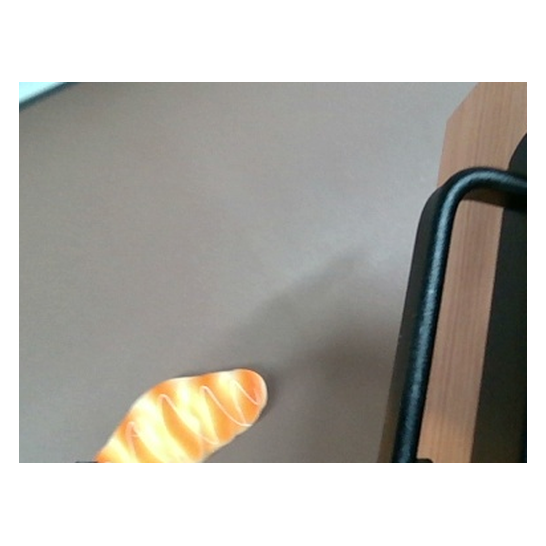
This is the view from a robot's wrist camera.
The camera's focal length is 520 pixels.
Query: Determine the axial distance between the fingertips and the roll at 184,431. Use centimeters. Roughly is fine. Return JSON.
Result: {"value_cm": 20}
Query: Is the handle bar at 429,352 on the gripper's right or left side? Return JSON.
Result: {"value": "right"}
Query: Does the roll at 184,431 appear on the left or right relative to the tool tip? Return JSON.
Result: {"value": "left"}
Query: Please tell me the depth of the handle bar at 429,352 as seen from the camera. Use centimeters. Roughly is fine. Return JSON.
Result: {"value_cm": 14}
